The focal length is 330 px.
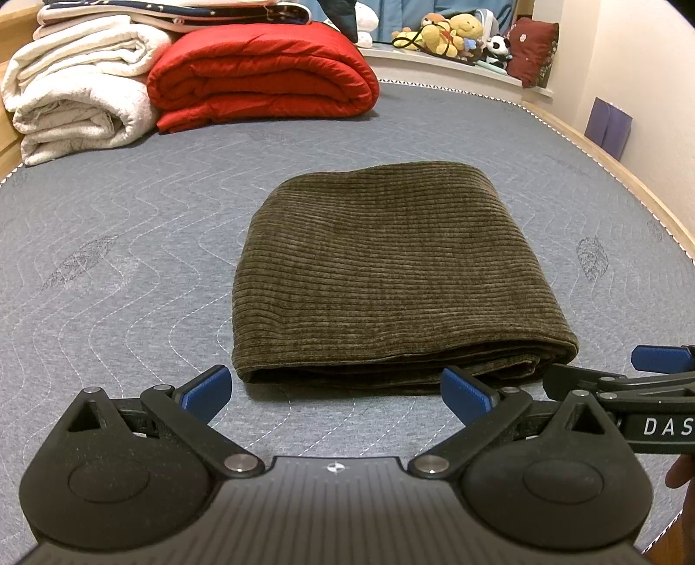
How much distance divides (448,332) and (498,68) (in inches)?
59.99

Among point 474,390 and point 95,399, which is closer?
point 95,399

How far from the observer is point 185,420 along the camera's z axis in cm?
7.6

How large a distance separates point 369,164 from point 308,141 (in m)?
0.158

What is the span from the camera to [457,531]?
42 millimetres

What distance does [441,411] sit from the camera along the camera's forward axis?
0.270 meters

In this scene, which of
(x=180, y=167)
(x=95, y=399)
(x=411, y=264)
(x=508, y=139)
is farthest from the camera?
(x=508, y=139)

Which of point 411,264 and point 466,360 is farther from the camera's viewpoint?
point 411,264

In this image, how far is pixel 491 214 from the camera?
13.33 inches

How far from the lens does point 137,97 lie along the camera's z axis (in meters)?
0.550

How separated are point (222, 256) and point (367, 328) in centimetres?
22.2

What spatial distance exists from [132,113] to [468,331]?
0.809 metres

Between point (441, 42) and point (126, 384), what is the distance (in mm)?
1609

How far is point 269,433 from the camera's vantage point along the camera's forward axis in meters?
0.243

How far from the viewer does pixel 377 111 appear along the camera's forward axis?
31.90 inches

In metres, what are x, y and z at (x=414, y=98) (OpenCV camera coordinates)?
(0.243, -0.677, 0.947)

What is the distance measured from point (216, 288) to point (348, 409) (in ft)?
0.644

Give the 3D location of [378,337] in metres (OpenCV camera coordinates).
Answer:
(0.027, 0.032, 0.247)

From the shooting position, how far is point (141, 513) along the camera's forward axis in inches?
1.57

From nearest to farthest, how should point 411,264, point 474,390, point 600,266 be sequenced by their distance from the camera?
point 474,390, point 411,264, point 600,266

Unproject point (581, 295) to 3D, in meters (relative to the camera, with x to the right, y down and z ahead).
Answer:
(0.348, 0.000, 0.380)

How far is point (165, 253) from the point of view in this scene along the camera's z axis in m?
0.373
